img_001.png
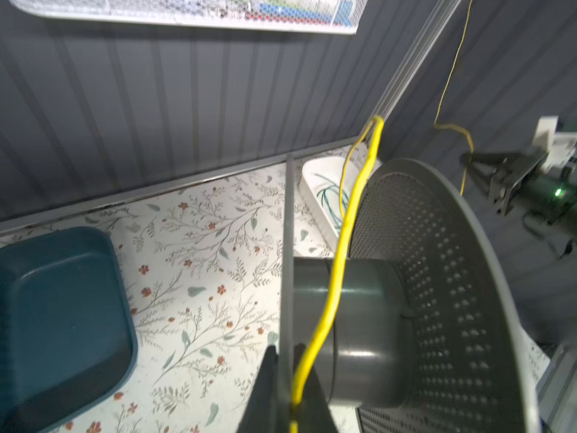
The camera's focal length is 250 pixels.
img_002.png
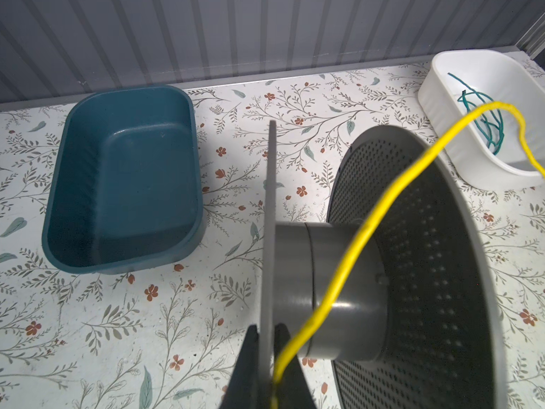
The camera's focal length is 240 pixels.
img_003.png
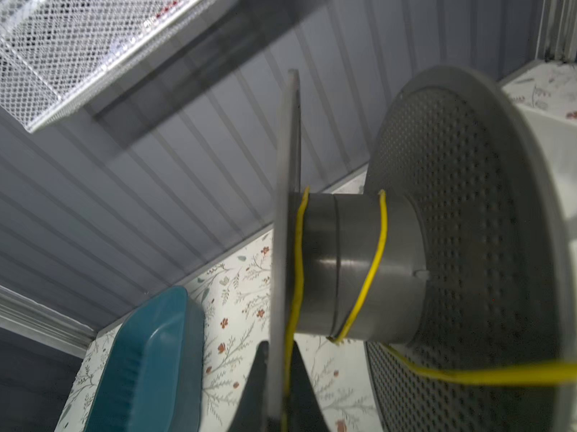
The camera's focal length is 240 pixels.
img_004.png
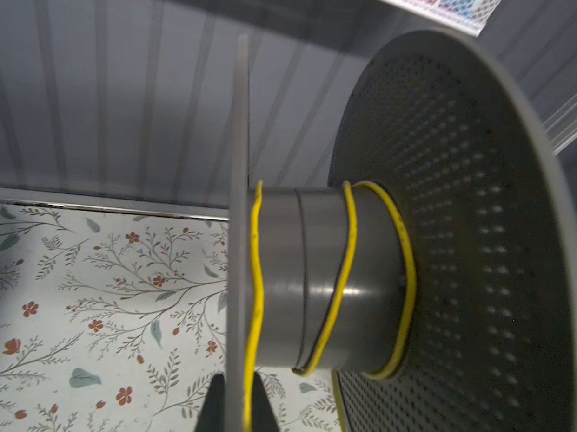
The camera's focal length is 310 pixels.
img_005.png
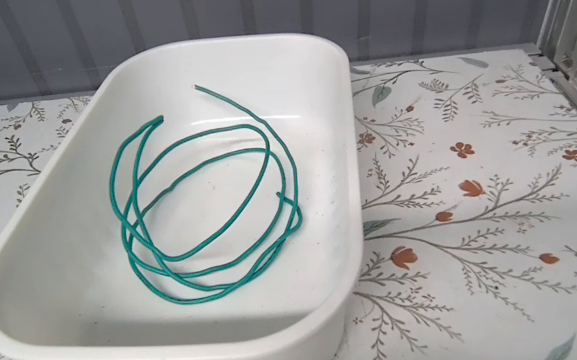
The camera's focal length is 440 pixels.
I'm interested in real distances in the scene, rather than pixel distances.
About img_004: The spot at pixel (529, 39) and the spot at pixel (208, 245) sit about 51.1 cm from each other.
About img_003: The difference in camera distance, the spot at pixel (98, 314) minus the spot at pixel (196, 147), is 15.7 cm.
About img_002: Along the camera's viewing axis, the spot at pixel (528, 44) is 58.6 cm out.
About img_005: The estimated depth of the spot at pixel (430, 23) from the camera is 45.0 cm.
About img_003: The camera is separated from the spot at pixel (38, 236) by 45.3 cm.
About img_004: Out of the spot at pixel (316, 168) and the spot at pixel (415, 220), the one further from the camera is the spot at pixel (316, 168).
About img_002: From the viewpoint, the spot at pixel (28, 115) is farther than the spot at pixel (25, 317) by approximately 12.2 cm.
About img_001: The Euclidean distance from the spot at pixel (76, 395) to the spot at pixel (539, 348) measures 91.0 cm.
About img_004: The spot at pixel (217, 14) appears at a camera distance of 33.3 cm.
